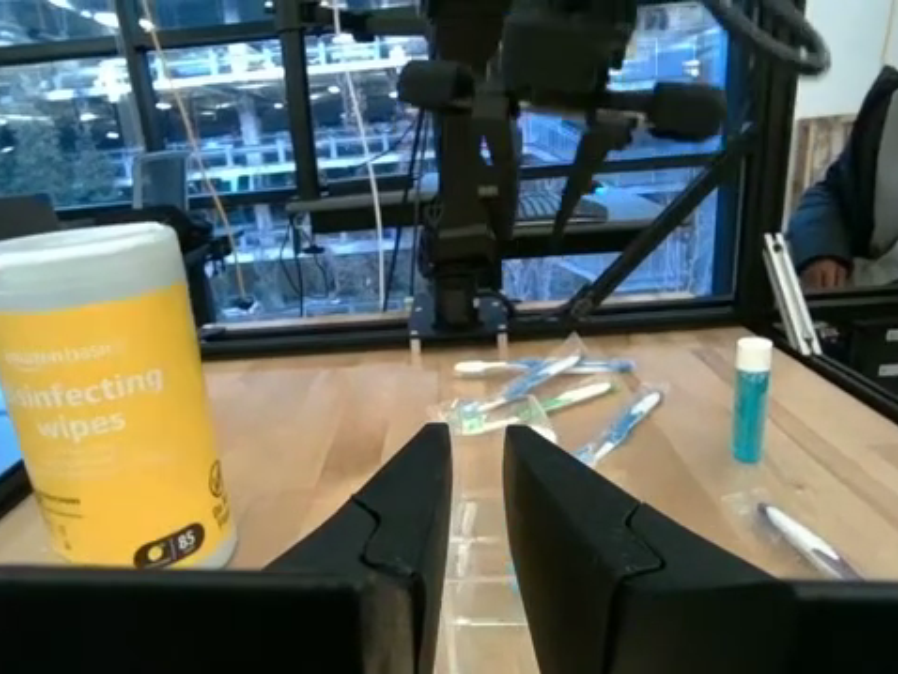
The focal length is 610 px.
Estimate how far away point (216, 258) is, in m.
2.416
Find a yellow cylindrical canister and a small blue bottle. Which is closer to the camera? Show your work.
Yellow cylindrical canister: pixel (79, 297), depth: about 29.6 cm
Small blue bottle: pixel (756, 348), depth: about 43.4 cm
Comparison: 29.6 < 43.4
Closer to the camera: yellow cylindrical canister
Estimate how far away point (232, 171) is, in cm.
337.6
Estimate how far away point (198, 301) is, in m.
2.362
